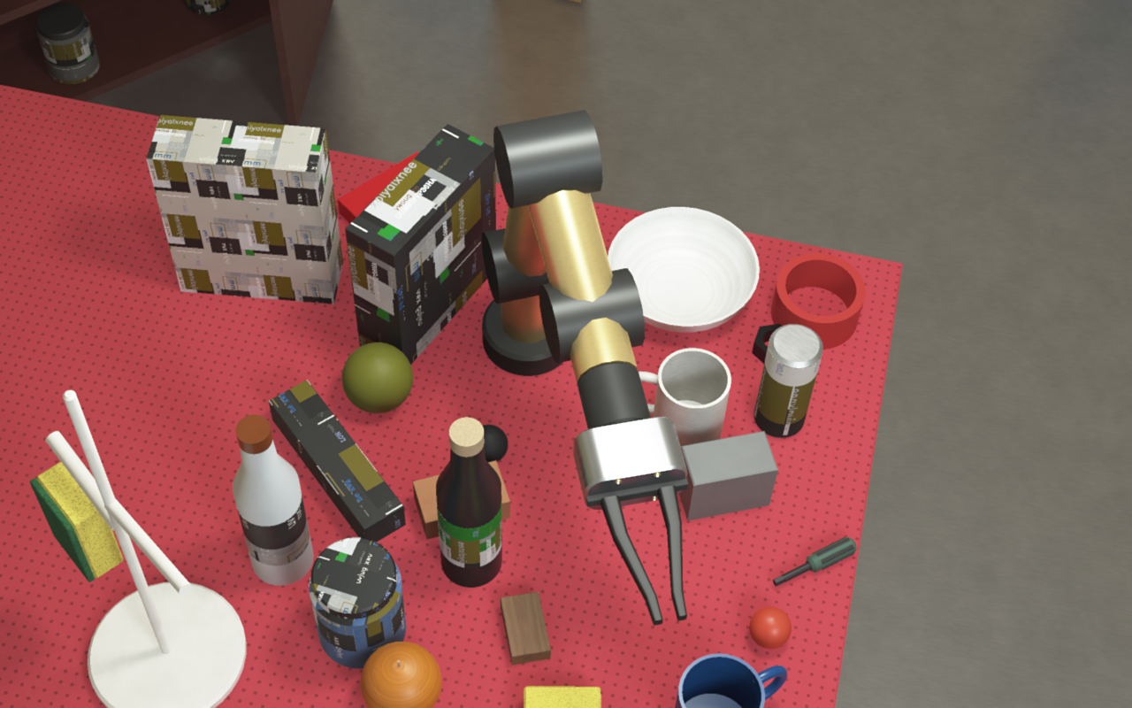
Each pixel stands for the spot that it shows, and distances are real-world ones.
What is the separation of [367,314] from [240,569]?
0.290m

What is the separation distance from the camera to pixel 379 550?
1.514m

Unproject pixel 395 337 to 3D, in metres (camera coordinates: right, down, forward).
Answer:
(-0.175, -0.017, 1.722)

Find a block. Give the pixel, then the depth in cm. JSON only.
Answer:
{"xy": [728, 475], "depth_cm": 162.1}

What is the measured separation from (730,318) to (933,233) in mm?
1035

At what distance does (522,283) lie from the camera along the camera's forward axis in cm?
165.3

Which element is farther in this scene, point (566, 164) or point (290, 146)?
point (290, 146)

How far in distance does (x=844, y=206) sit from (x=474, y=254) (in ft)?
3.637

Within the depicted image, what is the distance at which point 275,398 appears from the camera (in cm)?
169.8

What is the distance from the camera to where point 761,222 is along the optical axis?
2.706 m

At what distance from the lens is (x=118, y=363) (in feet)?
5.788

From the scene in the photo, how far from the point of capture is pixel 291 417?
1686 mm

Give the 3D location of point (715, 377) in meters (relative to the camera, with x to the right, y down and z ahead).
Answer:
(0.151, 0.024, 1.698)

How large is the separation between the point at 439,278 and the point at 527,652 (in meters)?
0.404

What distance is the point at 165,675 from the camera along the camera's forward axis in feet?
5.070

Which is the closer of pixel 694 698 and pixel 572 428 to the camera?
pixel 694 698

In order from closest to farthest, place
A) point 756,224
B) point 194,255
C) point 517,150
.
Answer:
point 517,150 < point 194,255 < point 756,224

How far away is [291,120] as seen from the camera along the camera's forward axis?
277.8 centimetres
